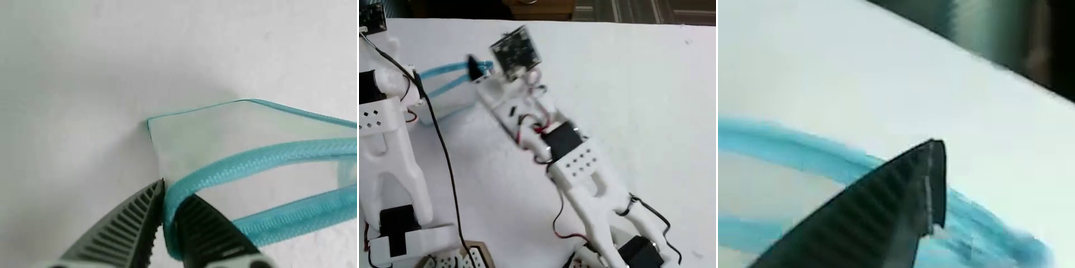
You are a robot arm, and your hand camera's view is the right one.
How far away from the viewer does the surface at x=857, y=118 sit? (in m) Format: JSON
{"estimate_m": 0.491}
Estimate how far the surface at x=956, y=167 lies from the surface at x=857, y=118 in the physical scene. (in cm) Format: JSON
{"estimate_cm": 9.5}
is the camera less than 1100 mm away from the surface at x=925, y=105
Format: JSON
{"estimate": true}
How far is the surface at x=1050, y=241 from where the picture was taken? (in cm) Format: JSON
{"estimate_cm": 39.5}
